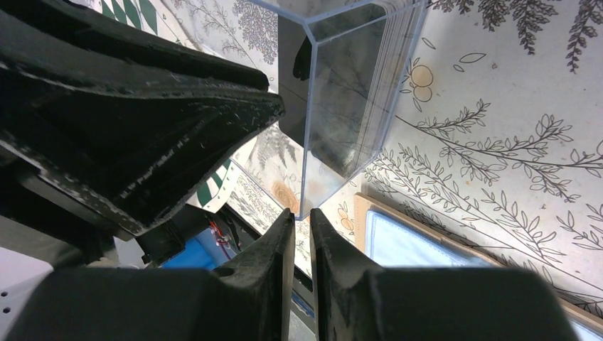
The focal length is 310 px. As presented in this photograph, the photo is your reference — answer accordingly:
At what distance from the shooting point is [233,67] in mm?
135

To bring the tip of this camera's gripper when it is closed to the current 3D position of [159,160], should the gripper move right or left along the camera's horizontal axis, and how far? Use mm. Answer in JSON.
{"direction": "left", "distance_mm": 52}

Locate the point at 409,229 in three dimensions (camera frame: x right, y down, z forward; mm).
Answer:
(60, 31, 174)

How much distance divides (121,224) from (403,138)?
0.13 meters

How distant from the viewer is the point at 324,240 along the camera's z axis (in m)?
0.10

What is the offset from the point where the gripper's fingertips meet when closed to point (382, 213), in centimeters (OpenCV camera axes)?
(4.8, 0.6, 3.7)

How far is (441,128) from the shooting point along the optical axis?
0.452ft

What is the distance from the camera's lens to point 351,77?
11.1cm

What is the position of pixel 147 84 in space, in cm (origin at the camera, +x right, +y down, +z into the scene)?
(-4.7, -2.7, 9.2)

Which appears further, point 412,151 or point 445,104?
point 412,151

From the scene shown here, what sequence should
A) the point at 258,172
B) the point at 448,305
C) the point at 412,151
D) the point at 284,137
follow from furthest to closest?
1. the point at 258,172
2. the point at 284,137
3. the point at 412,151
4. the point at 448,305

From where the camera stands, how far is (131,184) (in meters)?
0.11

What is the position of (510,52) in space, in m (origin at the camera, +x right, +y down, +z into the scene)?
(0.070, -0.041, 0.103)

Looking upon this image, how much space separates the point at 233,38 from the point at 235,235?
0.35m

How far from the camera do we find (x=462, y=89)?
0.12m

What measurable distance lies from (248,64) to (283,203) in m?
0.14

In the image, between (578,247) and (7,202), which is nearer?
(7,202)

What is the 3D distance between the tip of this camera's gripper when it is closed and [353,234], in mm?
104

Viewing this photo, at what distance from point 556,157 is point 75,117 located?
15.9cm

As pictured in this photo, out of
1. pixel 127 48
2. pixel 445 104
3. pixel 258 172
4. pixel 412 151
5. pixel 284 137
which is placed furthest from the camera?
pixel 258 172

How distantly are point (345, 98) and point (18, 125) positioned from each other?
9.7 cm

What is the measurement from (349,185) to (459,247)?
7.8 centimetres

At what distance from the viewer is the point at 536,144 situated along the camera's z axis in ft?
0.37

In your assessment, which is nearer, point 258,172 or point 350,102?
point 350,102

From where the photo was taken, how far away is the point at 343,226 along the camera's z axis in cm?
24.5

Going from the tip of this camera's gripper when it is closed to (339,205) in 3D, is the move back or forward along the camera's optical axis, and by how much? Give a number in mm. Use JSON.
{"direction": "forward", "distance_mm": 84}

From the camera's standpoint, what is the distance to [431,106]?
0.14m
